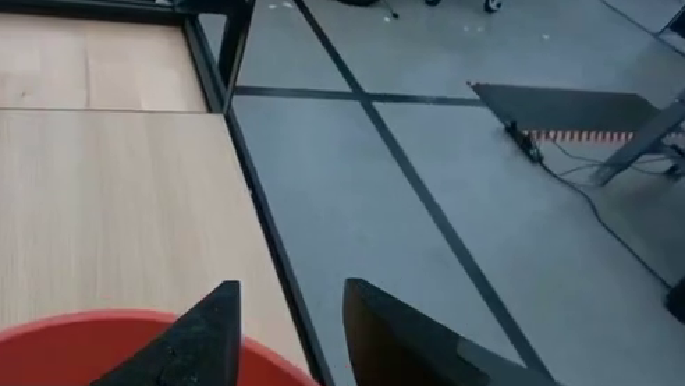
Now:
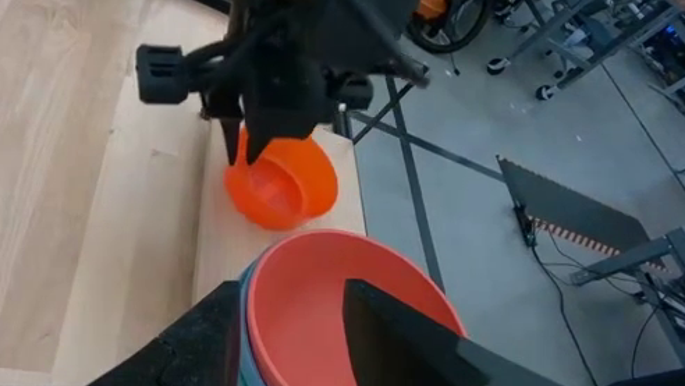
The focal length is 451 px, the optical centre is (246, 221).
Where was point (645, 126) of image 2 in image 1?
[606, 0]
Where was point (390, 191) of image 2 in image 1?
[367, 158]
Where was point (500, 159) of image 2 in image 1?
[472, 85]
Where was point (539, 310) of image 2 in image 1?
[572, 225]
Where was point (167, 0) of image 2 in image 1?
out of view
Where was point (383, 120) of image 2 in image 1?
[335, 89]
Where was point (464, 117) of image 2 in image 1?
[419, 56]
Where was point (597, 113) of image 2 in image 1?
[553, 5]
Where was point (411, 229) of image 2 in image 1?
[403, 190]
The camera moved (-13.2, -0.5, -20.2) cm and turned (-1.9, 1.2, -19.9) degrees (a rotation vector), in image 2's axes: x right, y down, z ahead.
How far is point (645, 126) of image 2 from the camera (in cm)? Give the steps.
Same point in image 1: (606, 0)
Lens distortion: small
Without the rotation = (606, 0) rotated by (1.9, -1.2, 19.9) degrees = (651, 120)
Parallax in x = 651 - 645 = 6 px, too small to triangulate
Estimated depth ≈ 430.9 cm
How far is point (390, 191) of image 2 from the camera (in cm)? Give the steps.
Same point in image 1: (367, 158)
Lens distortion: small
Without the rotation = (367, 158) rotated by (1.9, -1.2, 19.9) degrees = (374, 187)
Parallax in x = 374 - 390 = -16 px
Pixels from centre = 374 - 246 = 128 px
Depth = (focal length · move right - pixels from centre · move ahead) / parallax = (451 · (-13.2) - 128 · (-20.2)) / (-16) = (-5953.2 - (-2585.6)) / (-16) = -3367.6 / (-16) = 210.5 cm
